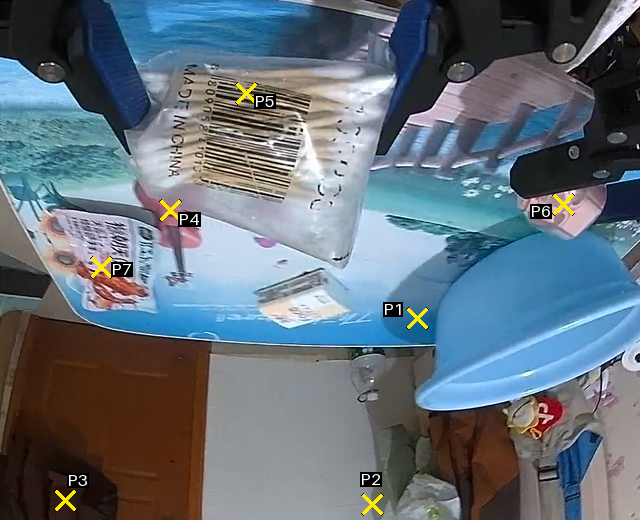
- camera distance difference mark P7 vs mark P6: 115mm
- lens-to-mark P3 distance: 912mm
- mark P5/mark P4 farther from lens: mark P4
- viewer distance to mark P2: 1411mm
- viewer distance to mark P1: 397mm
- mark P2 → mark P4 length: 1638mm
